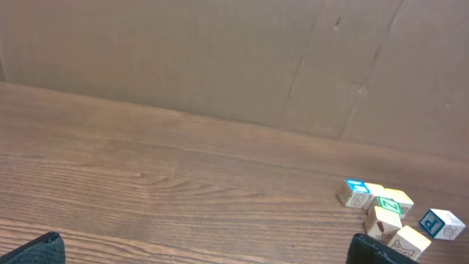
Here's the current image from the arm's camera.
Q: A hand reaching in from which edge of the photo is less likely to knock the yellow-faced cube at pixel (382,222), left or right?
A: left
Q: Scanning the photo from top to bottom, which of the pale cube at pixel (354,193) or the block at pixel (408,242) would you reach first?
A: the pale cube
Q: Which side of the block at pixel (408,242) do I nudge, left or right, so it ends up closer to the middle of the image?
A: right
